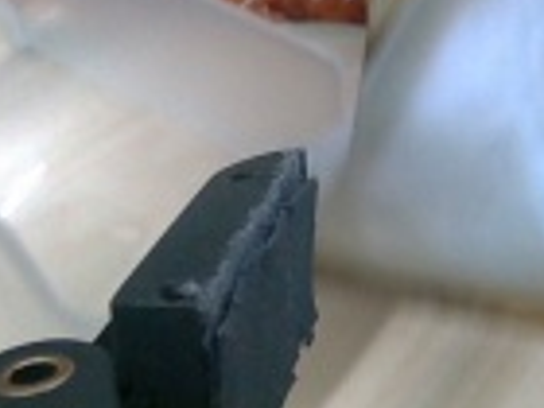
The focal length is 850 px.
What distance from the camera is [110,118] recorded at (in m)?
0.283

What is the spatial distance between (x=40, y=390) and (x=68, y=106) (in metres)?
0.223

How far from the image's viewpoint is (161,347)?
75mm

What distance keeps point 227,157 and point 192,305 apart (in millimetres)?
200

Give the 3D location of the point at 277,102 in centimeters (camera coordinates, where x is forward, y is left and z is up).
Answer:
(23.7, -0.2, 2.8)

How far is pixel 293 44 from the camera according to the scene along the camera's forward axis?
214mm

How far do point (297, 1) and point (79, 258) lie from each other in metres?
0.111

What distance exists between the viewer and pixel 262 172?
0.098m

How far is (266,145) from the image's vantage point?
10.15 inches

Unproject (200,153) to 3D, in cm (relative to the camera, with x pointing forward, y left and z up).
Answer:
(27.3, 2.1, 1.6)

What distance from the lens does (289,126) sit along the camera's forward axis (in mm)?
242

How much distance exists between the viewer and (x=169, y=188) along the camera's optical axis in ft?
0.869

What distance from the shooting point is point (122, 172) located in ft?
0.882

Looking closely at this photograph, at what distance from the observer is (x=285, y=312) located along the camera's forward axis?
9.4 centimetres

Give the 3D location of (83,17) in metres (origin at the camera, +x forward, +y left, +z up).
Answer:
(0.265, 0.053, 0.055)

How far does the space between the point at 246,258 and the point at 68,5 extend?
204 mm
